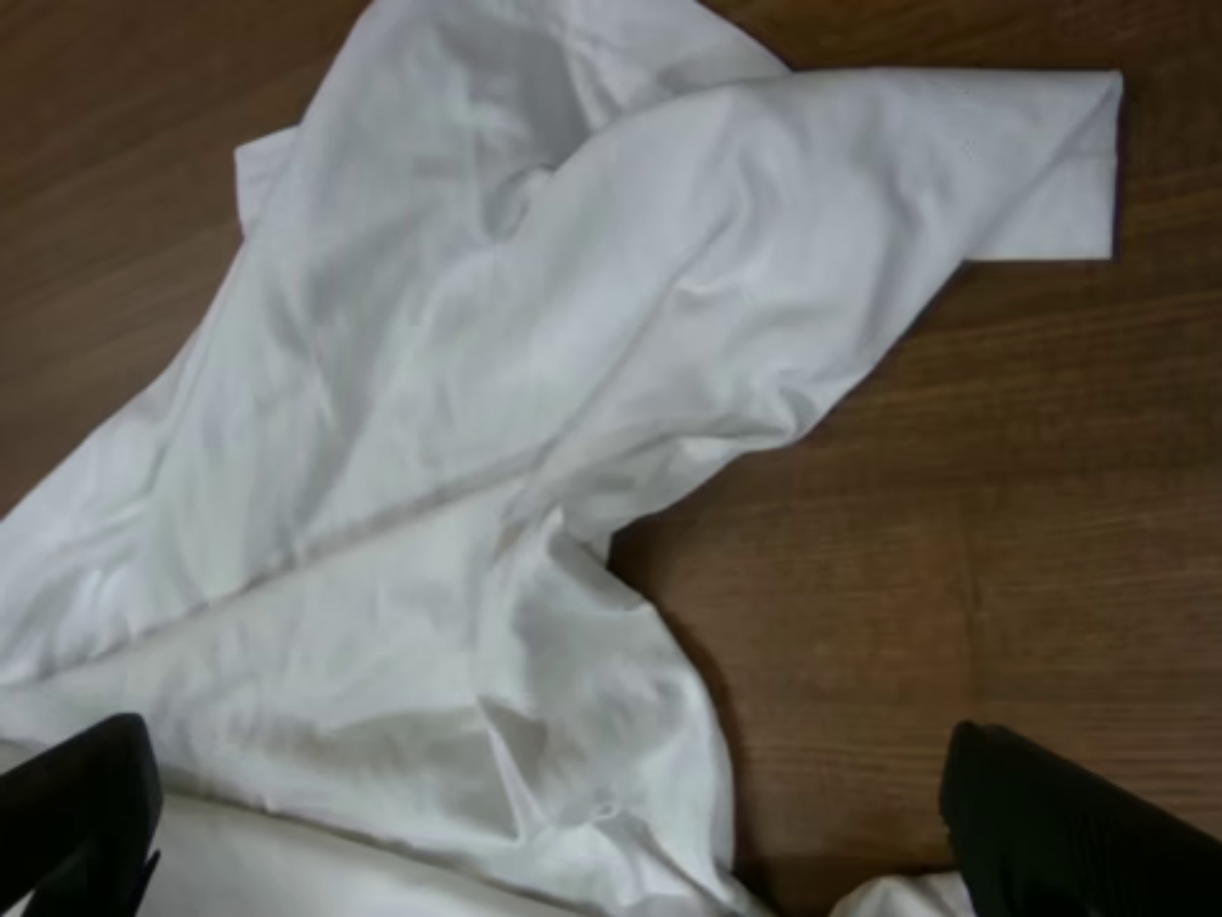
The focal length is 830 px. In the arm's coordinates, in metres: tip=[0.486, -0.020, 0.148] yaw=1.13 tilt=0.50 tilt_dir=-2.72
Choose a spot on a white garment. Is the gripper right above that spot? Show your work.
White garment: pixel (607, 238)
Where the gripper would land: (779, 518)
Gap right in the picture ≈ -0.054 m
Gap up in the picture ≈ 0.083 m
Picture right, in the arm's axes = (cos(yaw), sin(yaw)) = (cos(1.13), sin(1.13)) = (0.427, 0.904)
Picture up, in the arm's axes = (-sin(yaw), cos(yaw)) = (-0.904, 0.427)
Move = gap right × picture right + gap up × picture up = -0.054 × (0.427, 0.904) + 0.083 × (-0.904, 0.427) = (-0.098, -0.013) m
New position = tip + move = (0.486, -0.020) + (-0.098, -0.013) = (0.388, -0.033) m
Length of the move = √((-0.098)² + (-0.013)²) = 0.099 m
Lined up (within 0.02 m)? 0.099 ≥ 0.02, so no
